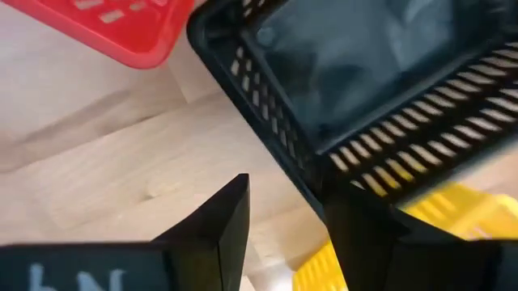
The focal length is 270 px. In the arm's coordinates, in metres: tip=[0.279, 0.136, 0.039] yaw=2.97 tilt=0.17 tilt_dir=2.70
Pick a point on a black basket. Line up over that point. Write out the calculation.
Black basket: at (441, 116)
Where the gripper would land: (264, 148)
Offset right in the picture ≈ 0.090 m
Offset up in the picture ≈ 0.021 m
Picture right, in the arm's axes = (cos(yaw), sin(yaw)) = (cos(2.97), sin(2.97)) = (-0.985, 0.171)
Picture up, in the arm's axes = (-sin(yaw), cos(yaw)) = (-0.171, -0.985)
Move = offset right × picture right + offset up × picture up = 0.090 × (-0.985, 0.171) + 0.021 × (-0.171, -0.985) = (-0.092, -0.005) m
New position = tip + move = (0.279, 0.136) + (-0.092, -0.005) = (0.187, 0.131) m
Distance to move = √((-0.092)² + (-0.005)²) = 0.092 m
Lined up already (within 0.02 m)? 0.092 ≥ 0.02, so no
